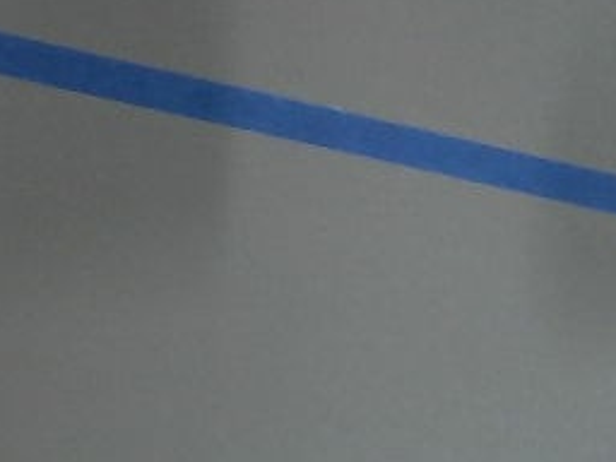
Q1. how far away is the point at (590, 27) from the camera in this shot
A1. 281 mm

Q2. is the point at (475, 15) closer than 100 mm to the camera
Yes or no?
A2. No

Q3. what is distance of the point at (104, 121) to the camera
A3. 272 mm

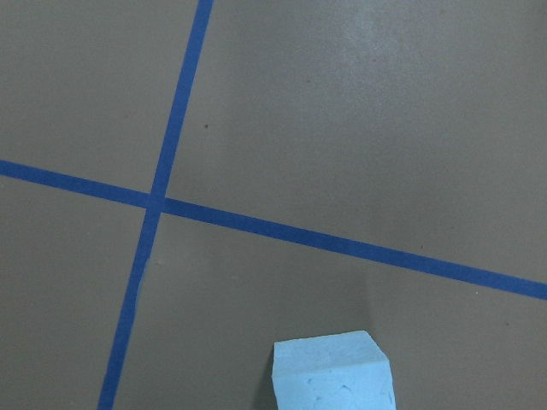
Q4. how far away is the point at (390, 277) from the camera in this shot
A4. 250 mm

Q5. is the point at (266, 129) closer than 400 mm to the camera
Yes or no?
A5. Yes

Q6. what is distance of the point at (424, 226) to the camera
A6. 251 mm

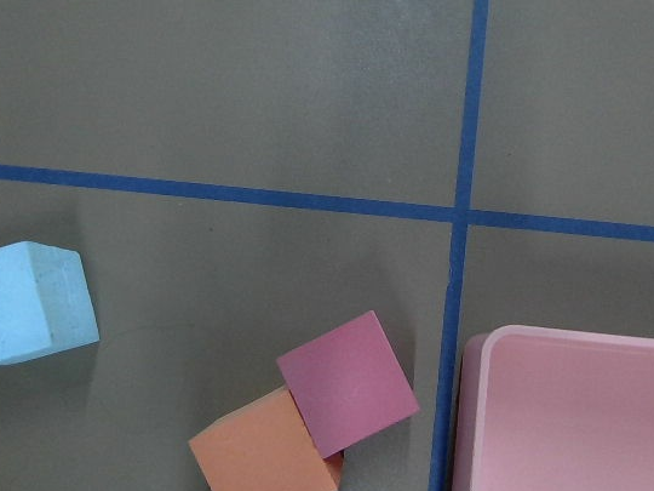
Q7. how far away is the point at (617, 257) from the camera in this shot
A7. 354 mm

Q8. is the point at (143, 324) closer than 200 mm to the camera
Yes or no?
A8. No

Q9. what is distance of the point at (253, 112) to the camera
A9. 379 mm

